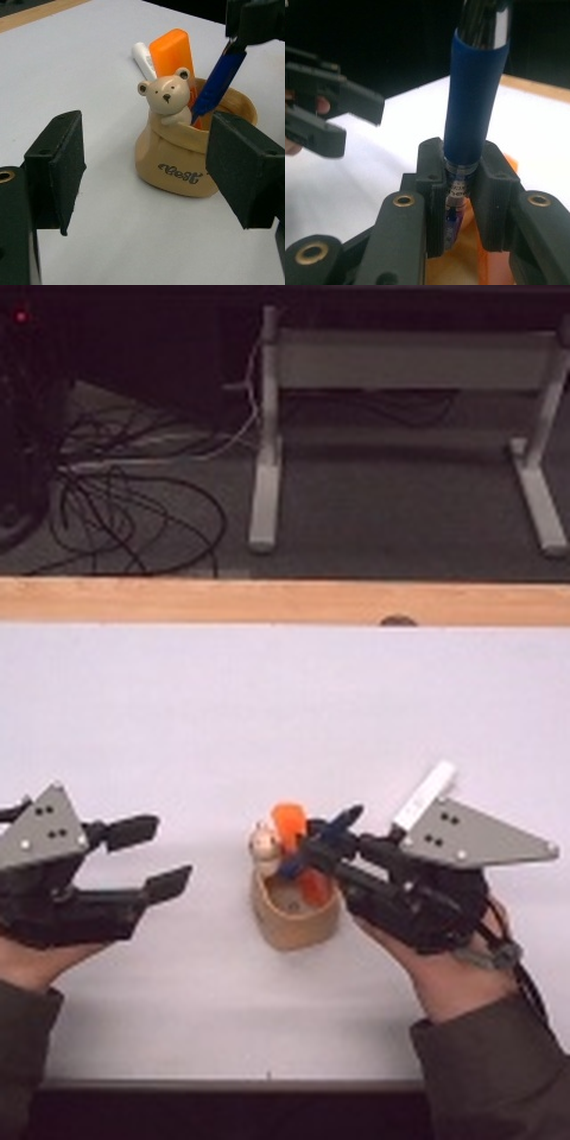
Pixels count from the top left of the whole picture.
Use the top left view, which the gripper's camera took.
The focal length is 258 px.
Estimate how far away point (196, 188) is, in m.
0.208
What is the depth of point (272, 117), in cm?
31.0
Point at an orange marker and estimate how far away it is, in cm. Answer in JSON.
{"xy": [171, 52], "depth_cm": 16.8}
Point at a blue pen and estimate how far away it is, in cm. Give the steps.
Pixel: (216, 82)
Edges: (207, 77), (227, 88)
Size in the image = sqrt((227 - 207)^2 + (88 - 77)^2) = 23 px
Physical size: about 1.5 cm
Depth = focal length * physical size / size in the image = 258 * 1.5 / 23 = 16.8 cm
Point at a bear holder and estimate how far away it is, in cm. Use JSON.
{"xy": [185, 157], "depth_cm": 18.7}
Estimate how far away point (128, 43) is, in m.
0.422
